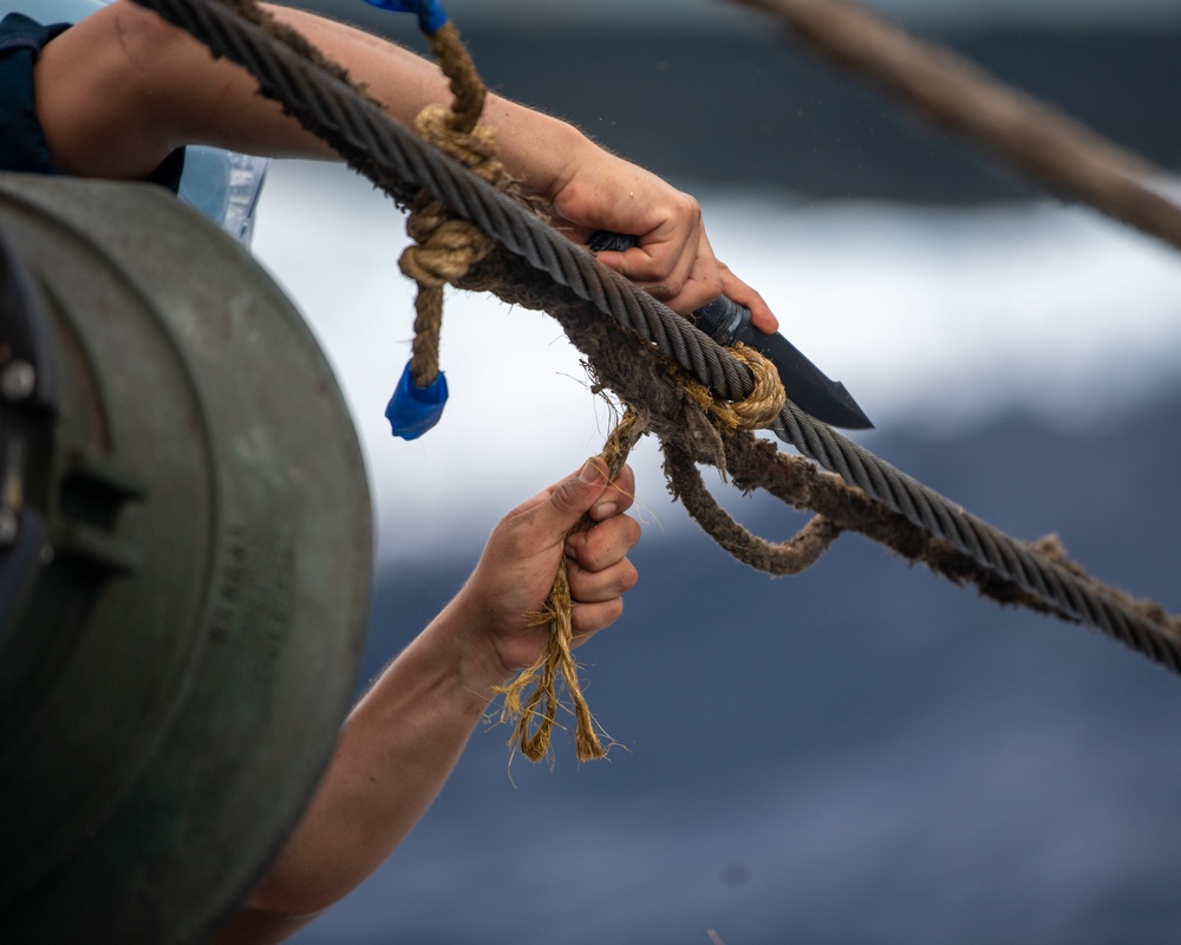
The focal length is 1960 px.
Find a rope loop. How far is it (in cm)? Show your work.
Position in the image: (754, 402)
Edges: (704, 409), (782, 383)
Span in pixels = √((782 − 704)² + (409 − 383)²) = 82 px
Physical span ≈ 4.9 cm
Distance from the camera = focal length × physical span / span in pixels = 1960 × 4.9 / 82 = 117.1 cm
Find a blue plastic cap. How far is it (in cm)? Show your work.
Position in the image: (415, 406)
Edges: (393, 434), (441, 372)
Span in pixels = √((441 − 393)² + (434 − 372)²) = 78 px
Physical span ≈ 4.5 cm
Distance from the camera = focal length × physical span / span in pixels = 1960 × 4.5 / 78 = 113.1 cm
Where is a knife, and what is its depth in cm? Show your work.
Position in the image: (767, 345)
Edges: (594, 232), (870, 428)
Span in pixels = √((870 − 594)² + (428 − 232)²) = 339 px
Physical span ≈ 21.3 cm
Distance from the camera = focal length × physical span / span in pixels = 1960 × 21.3 / 339 = 123.2 cm
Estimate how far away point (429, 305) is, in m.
1.07
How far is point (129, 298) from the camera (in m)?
0.85
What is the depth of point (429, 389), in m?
1.13
